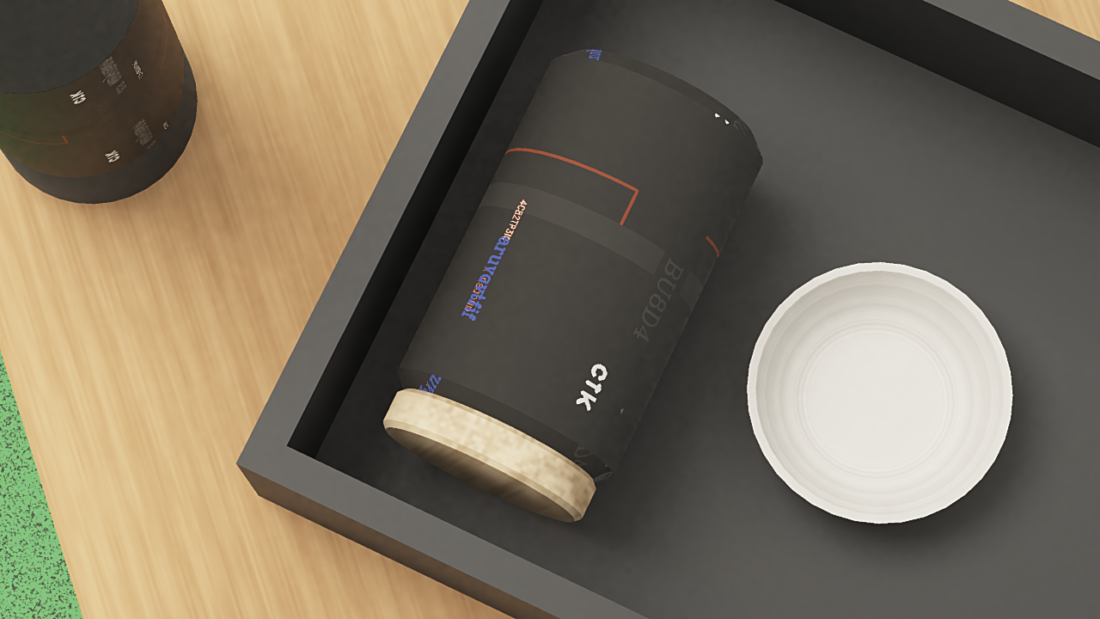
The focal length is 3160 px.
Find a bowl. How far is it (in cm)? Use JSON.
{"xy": [879, 392], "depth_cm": 113.7}
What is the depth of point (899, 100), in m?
1.16
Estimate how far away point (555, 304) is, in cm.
106.4
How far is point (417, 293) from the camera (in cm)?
115.0
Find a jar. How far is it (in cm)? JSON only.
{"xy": [573, 282], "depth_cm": 106.5}
